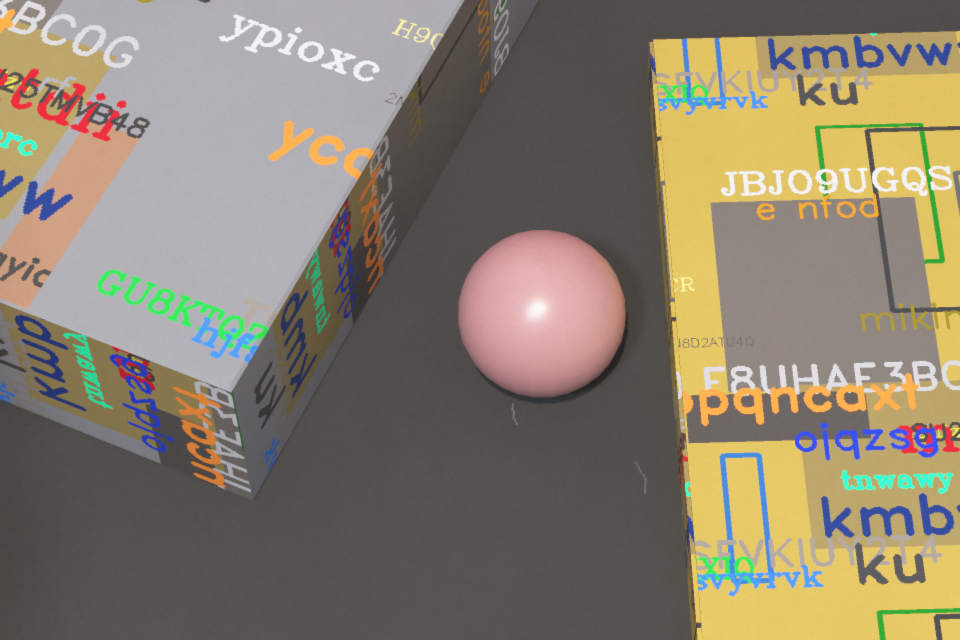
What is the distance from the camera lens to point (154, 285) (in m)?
0.527

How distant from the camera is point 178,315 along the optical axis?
0.522 m

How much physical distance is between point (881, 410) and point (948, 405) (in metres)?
0.016

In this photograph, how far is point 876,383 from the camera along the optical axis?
55.3 centimetres

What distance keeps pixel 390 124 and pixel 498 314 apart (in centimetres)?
5.3

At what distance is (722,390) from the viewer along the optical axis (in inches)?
21.75

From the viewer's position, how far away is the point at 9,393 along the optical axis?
1.851 ft

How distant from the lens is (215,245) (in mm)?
533

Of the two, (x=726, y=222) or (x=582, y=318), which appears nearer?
(x=582, y=318)

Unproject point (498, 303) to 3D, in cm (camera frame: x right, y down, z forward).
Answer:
(0.4, -0.4, 54.1)

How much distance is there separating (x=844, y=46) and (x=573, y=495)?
145mm

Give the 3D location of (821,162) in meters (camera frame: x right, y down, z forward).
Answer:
(0.086, -0.039, 0.589)

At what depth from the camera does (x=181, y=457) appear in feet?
1.808

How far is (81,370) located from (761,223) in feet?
0.556

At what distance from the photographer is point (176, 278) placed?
528 millimetres

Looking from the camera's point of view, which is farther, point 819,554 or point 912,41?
point 912,41

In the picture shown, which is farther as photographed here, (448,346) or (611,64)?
(611,64)

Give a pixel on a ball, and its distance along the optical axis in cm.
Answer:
(541, 313), 53.8 cm
